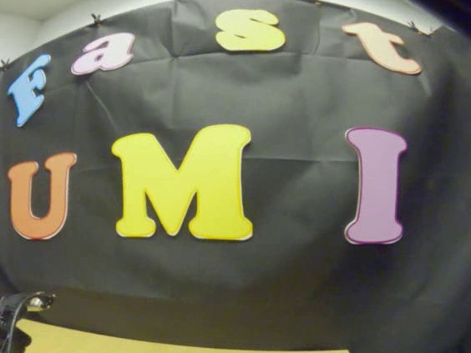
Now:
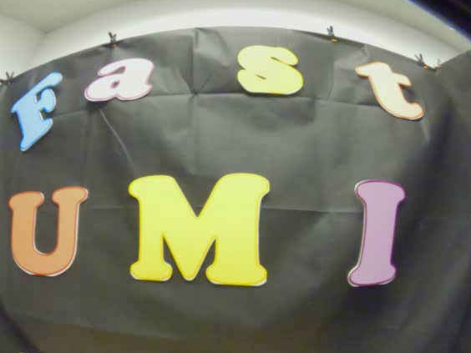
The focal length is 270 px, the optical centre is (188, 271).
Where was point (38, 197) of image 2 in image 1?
[33, 166]
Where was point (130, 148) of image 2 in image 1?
[113, 112]
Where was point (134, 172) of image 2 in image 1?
[116, 133]
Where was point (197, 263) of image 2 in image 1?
[179, 217]
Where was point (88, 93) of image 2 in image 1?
[75, 68]
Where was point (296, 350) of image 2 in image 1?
[290, 314]
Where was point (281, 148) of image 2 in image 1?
[264, 100]
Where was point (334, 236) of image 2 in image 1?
[326, 186]
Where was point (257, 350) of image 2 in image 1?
[247, 312]
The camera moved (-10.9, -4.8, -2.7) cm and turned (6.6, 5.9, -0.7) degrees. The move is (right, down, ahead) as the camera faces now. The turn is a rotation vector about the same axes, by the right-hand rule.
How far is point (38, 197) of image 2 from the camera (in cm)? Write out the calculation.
Match in image 1: (33, 166)
Lens distortion: too large to triangulate
Depth ≈ 74.9 cm
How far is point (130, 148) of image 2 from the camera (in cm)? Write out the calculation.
Match in image 1: (113, 112)
Lens distortion: too large to triangulate
Depth ≈ 69.0 cm
